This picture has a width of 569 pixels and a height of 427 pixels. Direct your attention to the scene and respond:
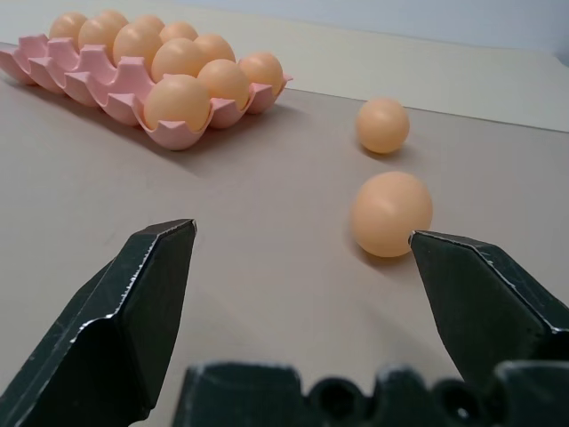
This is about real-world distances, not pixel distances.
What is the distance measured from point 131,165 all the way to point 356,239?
151 mm

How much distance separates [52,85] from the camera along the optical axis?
0.270 m

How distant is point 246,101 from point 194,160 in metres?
0.063

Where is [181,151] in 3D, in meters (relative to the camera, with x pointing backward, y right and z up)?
(-0.244, -0.068, 0.042)

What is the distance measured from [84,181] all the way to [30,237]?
53 mm

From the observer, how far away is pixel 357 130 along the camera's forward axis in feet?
0.845

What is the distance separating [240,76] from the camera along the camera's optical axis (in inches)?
9.94

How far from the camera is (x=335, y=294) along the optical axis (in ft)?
0.495

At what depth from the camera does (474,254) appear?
7.3cm

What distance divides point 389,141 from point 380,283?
0.125 m

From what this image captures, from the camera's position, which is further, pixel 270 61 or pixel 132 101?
pixel 270 61

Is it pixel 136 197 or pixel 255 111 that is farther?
pixel 255 111

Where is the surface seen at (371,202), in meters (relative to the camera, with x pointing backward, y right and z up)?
(-0.165, 0.043, 0.005)

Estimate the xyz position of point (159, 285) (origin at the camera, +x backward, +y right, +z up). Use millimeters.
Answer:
(-71, -24, -15)

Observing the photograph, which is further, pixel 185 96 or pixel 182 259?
pixel 185 96

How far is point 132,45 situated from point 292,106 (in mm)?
143

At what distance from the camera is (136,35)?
29.3 centimetres

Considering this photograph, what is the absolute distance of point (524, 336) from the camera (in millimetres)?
61

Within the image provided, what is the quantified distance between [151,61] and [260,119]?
0.334 ft

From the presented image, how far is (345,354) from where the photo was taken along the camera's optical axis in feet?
0.412

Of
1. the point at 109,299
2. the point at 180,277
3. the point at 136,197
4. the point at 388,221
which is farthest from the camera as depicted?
the point at 136,197

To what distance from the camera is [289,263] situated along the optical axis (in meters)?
0.164

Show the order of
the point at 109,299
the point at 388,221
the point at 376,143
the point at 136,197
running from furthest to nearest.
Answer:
the point at 376,143, the point at 136,197, the point at 388,221, the point at 109,299
